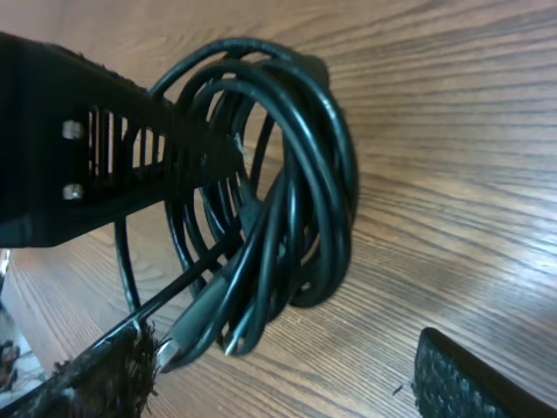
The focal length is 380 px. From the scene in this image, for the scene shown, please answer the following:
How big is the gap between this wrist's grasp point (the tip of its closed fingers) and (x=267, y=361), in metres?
0.240

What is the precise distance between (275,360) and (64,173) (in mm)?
242

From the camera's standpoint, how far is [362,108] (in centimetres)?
28.6

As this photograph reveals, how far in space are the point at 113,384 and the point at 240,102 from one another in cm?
10.9

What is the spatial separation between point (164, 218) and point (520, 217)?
1.177ft

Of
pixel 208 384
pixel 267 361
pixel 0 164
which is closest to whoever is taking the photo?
pixel 0 164

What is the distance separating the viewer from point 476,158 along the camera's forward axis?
0.227 meters

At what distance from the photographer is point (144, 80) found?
526 mm

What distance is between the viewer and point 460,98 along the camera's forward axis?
0.781 feet

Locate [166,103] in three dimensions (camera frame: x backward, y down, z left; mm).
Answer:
(-142, -39, 42)

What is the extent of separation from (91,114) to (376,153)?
0.657 feet

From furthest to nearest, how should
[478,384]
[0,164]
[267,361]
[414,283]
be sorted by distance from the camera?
1. [267,361]
2. [414,283]
3. [0,164]
4. [478,384]

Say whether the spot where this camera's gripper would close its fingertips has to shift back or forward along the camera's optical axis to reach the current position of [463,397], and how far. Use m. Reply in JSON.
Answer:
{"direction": "back", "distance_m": 0.027}

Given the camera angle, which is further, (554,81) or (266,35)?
(266,35)

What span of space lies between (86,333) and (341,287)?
43.1 cm

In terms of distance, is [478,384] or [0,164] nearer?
[478,384]

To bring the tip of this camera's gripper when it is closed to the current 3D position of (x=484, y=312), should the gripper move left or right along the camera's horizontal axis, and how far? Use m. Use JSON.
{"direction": "right", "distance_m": 0.117}

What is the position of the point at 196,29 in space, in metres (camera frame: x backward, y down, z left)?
(-0.454, -0.216, 0.098)

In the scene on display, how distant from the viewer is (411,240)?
0.813ft

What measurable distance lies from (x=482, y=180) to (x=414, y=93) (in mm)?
78

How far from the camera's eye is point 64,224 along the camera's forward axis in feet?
0.407

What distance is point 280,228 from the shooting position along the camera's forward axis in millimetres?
130

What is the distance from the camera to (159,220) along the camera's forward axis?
451 millimetres

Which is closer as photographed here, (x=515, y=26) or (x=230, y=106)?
(x=230, y=106)

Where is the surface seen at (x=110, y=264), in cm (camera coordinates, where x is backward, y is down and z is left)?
(-51.7, 7.5, 22.8)

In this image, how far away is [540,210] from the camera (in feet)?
0.660

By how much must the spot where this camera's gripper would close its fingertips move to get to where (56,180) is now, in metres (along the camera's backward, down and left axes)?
(-0.024, -0.043, 0.072)
